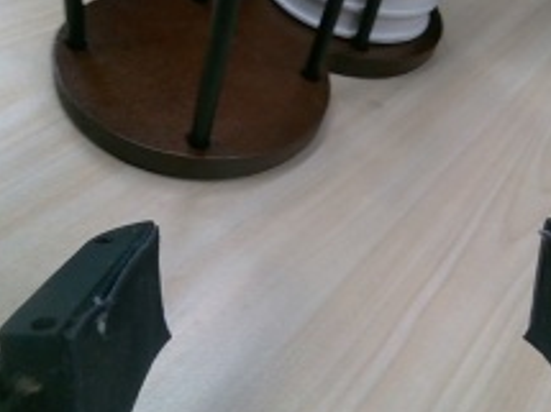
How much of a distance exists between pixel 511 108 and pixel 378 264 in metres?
0.13

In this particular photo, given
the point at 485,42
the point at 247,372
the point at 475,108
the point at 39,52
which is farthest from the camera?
the point at 485,42

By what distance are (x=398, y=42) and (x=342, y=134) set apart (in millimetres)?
66

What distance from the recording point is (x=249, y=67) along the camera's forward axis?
0.23m

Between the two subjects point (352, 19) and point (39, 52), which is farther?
point (352, 19)

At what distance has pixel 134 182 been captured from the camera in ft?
0.62

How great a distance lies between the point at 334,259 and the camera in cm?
18.8

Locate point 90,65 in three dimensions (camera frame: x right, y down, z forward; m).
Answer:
(-0.067, -0.051, 0.206)

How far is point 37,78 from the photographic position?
21.1 cm

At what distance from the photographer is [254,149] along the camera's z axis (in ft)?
0.65

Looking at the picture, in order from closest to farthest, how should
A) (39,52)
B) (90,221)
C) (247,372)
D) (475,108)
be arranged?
(247,372)
(90,221)
(39,52)
(475,108)

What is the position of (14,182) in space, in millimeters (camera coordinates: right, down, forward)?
(-83, -7, 180)

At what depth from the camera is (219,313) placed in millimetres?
166

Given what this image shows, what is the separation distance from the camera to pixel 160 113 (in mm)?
197

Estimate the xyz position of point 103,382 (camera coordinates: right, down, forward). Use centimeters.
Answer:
(-2.4, 2.5, 7.8)

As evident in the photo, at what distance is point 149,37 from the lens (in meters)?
0.22

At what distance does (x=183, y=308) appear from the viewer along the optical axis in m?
0.16

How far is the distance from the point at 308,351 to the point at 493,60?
8.34 inches

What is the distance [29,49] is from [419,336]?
18.0cm

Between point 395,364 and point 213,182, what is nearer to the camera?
point 395,364

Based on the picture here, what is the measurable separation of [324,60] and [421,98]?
61 mm

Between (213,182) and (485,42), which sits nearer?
(213,182)

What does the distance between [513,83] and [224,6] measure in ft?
0.65
